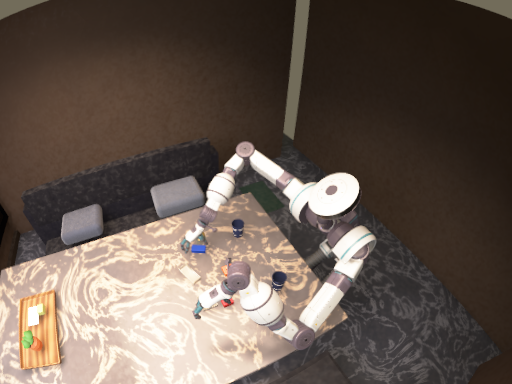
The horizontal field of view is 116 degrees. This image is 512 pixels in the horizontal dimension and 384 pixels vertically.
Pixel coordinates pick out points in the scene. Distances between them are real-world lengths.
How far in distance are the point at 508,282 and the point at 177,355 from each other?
271.3 cm

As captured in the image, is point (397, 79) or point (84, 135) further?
point (84, 135)

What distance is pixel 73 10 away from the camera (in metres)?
1.405

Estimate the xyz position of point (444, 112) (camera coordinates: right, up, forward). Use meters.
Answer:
(1.666, 0.702, 1.719)

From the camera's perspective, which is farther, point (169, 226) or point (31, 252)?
point (31, 252)

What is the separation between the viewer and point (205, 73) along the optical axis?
247.7 centimetres

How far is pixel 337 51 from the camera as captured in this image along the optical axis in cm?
259.1

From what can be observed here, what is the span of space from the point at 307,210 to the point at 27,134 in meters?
2.751

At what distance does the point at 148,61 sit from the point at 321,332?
8.661ft

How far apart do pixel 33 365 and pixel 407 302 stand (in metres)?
2.976

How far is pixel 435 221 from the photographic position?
82.42 inches

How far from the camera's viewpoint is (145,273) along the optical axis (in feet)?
4.555

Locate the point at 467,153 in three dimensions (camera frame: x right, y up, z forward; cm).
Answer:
(182.4, 33.2, 162.3)

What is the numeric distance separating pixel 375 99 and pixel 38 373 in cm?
358.1

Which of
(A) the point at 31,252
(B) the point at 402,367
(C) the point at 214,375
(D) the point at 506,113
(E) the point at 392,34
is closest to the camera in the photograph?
(C) the point at 214,375

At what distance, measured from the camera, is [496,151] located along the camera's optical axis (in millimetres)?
1360

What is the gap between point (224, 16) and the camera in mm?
2157

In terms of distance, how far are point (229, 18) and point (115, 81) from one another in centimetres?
132.8

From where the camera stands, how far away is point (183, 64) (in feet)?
7.543

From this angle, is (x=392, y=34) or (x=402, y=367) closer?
(x=402, y=367)

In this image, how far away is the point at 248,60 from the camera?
2.609 meters

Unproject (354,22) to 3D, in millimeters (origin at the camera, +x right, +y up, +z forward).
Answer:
(1087, 1871, 2202)

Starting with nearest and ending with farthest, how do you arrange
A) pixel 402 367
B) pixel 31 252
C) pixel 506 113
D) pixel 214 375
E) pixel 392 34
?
pixel 214 375 < pixel 506 113 < pixel 402 367 < pixel 392 34 < pixel 31 252
